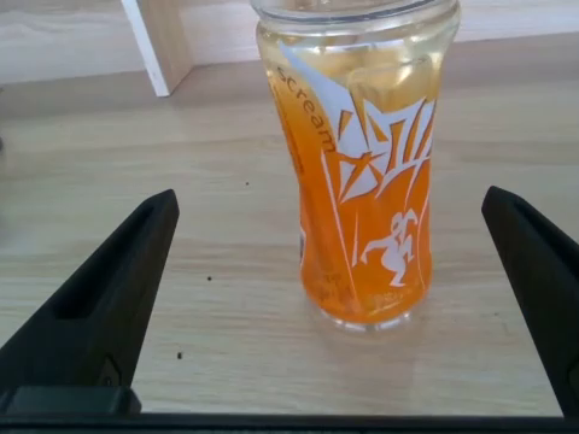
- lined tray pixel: not in this picture
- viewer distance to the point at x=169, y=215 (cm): 11.4
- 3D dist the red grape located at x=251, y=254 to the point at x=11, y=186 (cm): can't see any red grape
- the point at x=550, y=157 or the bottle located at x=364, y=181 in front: bottle located at x=364, y=181
